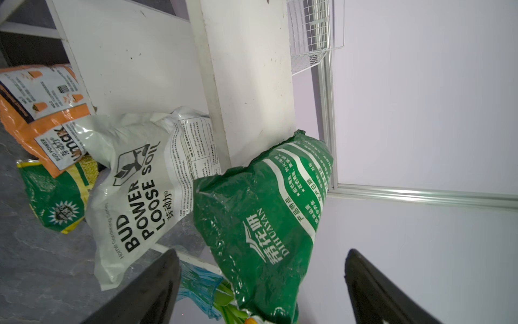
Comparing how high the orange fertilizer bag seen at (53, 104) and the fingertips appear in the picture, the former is higher.
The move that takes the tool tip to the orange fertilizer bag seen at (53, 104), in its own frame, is 29.3 centimetres to the left, 3.7 centimetres up and 19.2 centimetres forward.
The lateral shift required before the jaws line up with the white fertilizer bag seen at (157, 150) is 12.6 centimetres to the left.
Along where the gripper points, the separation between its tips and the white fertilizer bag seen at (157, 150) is 13.5 centimetres.
